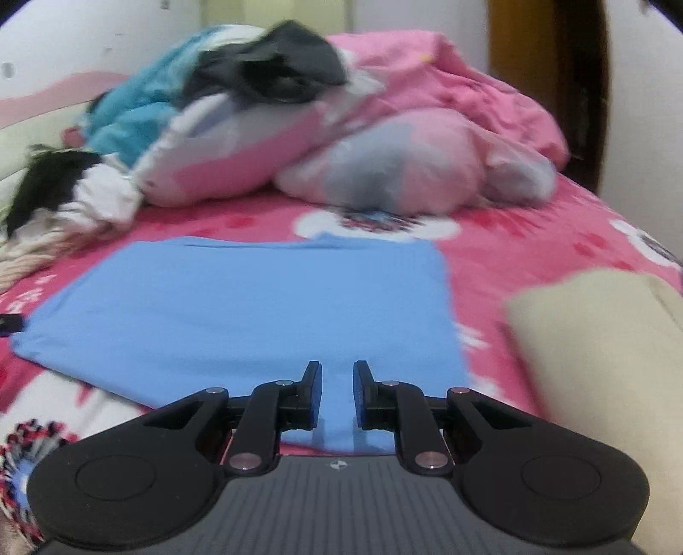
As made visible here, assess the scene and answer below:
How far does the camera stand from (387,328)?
0.25 m

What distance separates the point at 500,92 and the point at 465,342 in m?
0.85

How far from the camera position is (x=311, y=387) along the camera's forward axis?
101 mm

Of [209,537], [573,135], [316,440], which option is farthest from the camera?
[573,135]

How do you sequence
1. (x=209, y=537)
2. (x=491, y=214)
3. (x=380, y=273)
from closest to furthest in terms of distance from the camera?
(x=209, y=537), (x=380, y=273), (x=491, y=214)

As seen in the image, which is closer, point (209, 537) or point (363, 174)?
point (209, 537)

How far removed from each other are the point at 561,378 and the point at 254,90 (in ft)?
1.68

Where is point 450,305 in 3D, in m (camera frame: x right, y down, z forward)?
(0.096, 0.011, 0.261)

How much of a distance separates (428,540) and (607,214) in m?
0.78

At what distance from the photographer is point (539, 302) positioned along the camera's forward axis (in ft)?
0.66

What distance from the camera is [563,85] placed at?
157.8 centimetres

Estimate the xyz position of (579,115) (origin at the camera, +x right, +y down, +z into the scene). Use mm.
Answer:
(1935, -1414, 1714)

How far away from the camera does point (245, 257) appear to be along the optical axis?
15.07 inches

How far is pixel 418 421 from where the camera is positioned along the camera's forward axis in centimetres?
7.2

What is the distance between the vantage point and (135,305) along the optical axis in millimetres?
303

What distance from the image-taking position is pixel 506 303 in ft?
0.78

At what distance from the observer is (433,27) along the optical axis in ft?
5.41

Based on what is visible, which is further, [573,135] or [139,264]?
[573,135]

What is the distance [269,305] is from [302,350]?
0.234 feet

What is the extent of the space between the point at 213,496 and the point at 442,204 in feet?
1.57

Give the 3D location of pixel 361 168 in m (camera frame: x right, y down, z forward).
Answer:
(0.035, -0.183, 0.448)

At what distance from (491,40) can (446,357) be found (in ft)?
7.34

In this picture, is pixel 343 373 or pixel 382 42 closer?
pixel 343 373
